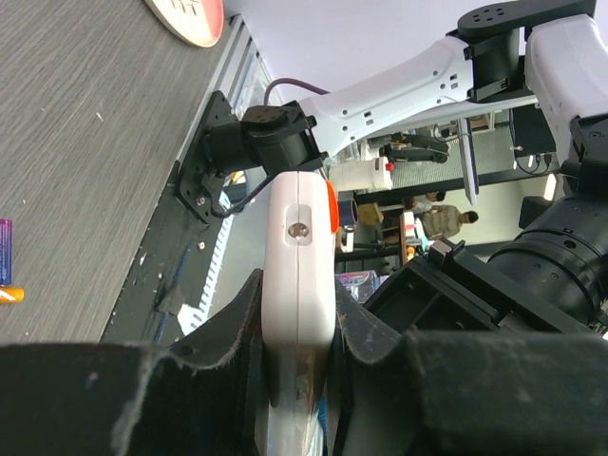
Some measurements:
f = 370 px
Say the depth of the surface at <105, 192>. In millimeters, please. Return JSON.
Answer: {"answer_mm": 332}
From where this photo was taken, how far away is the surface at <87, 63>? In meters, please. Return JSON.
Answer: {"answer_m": 0.331}
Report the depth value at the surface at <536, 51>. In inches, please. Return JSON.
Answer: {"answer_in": 14.2}
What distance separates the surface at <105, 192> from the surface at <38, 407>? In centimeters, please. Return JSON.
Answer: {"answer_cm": 34.3}
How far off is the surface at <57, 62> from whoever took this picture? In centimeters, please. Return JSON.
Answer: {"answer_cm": 30.3}
